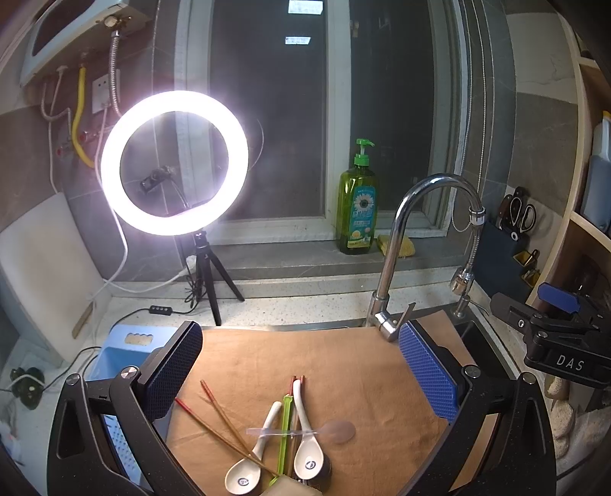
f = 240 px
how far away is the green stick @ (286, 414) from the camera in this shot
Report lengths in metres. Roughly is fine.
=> 0.29
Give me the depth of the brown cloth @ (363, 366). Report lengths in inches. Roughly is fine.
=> 14
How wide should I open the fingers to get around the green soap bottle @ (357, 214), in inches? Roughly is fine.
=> 4
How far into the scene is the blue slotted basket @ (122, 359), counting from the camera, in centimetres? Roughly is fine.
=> 33
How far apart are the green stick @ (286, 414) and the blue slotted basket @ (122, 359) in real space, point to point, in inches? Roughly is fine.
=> 13
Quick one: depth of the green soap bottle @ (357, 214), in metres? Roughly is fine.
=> 0.53
